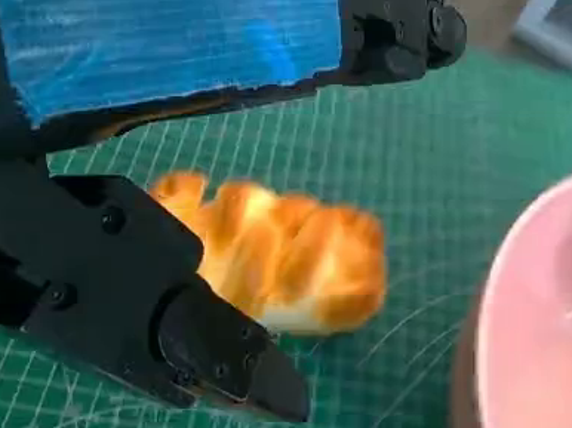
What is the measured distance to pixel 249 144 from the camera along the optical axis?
322mm

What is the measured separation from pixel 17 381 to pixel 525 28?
1.471 meters

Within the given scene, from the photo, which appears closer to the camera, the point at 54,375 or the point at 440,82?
the point at 54,375

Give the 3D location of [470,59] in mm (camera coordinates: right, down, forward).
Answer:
(130, -108, 391)

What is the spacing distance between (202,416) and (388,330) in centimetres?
9.3

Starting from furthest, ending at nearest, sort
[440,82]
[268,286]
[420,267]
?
[440,82] > [420,267] > [268,286]

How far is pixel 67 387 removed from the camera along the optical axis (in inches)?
9.77

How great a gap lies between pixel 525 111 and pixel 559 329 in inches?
6.19

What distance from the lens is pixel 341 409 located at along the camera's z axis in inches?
10.21

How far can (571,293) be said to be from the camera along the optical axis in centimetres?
28.1

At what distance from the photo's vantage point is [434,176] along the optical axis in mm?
332

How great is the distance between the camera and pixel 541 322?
0.913 ft

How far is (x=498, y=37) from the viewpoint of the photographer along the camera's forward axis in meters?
1.443

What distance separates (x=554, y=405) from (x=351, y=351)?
99mm

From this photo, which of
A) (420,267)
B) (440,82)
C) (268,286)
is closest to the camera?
(268,286)

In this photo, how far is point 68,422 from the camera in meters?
0.242

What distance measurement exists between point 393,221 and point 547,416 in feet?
0.392

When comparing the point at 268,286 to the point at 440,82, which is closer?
the point at 268,286

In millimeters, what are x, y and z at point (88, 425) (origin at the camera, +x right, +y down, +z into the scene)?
(-76, 82, 242)

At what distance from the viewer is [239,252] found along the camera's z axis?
242 millimetres

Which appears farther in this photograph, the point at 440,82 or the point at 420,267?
the point at 440,82

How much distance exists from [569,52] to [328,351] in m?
1.372

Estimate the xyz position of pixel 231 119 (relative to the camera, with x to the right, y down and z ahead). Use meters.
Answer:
(-0.030, -0.054, 0.329)
